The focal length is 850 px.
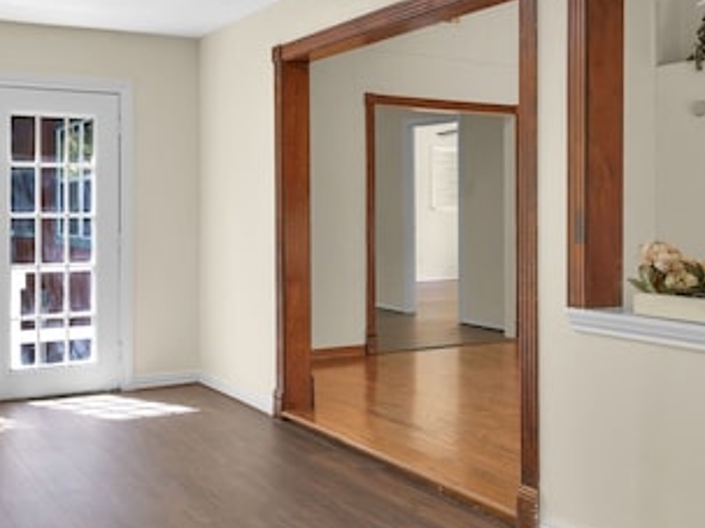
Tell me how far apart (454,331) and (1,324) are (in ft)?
14.9

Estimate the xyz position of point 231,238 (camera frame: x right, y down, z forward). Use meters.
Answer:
(-0.81, -0.17, 5.56)

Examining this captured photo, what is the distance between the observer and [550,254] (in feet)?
10.7

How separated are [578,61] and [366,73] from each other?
3666 mm

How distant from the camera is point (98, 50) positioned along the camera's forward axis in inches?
217

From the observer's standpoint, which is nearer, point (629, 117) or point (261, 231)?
point (629, 117)

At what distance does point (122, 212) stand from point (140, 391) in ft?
4.02

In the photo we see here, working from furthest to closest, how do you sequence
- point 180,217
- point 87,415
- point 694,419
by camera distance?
point 180,217
point 87,415
point 694,419

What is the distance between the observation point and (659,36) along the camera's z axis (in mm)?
6581

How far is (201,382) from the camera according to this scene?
5.95m

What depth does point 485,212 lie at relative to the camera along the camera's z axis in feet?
28.5

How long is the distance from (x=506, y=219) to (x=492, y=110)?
1481mm

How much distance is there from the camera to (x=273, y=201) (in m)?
5.05

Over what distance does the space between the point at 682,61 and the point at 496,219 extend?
2502 mm

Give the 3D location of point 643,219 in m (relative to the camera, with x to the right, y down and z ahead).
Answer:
(1.36, -0.21, 4.20)

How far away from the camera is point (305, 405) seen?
504cm

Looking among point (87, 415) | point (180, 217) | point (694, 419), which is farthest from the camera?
point (180, 217)

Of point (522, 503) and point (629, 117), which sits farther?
point (629, 117)

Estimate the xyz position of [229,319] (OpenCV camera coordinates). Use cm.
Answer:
(-83, 37, 562)

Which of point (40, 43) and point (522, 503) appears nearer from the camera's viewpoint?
point (522, 503)

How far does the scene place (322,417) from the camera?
4.96 meters

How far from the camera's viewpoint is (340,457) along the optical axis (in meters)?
4.30

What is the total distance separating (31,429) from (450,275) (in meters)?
9.66
